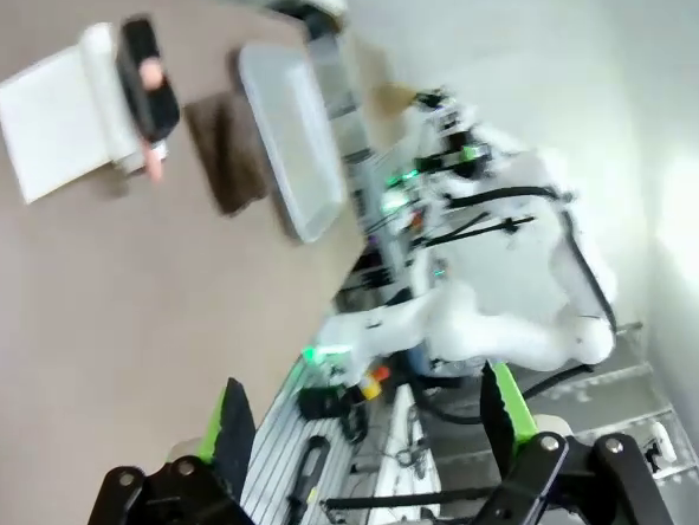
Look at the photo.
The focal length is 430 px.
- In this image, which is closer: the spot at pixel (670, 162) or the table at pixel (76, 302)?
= table at pixel (76, 302)
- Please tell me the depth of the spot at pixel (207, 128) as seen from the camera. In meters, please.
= 0.531
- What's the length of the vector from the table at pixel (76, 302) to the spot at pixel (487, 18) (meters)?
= 3.968
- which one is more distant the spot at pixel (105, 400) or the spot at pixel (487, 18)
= spot at pixel (487, 18)
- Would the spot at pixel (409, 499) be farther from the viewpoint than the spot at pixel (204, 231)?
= yep
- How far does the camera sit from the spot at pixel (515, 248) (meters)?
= 3.668
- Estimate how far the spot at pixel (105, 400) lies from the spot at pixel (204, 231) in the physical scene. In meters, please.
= 0.249
